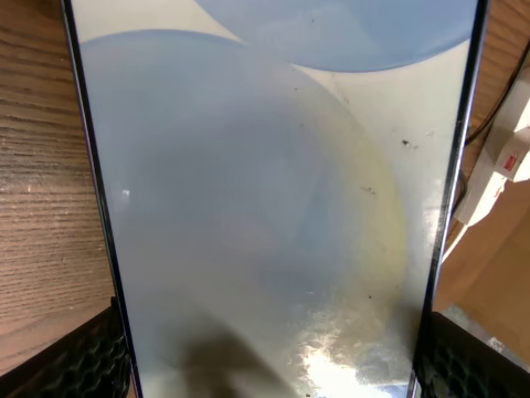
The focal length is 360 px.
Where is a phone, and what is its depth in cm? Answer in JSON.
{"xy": [275, 111], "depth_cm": 6.7}
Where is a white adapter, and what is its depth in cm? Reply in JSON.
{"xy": [518, 147], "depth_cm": 37.4}
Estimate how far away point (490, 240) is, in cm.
71.4
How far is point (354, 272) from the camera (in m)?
0.080
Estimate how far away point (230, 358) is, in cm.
8.8
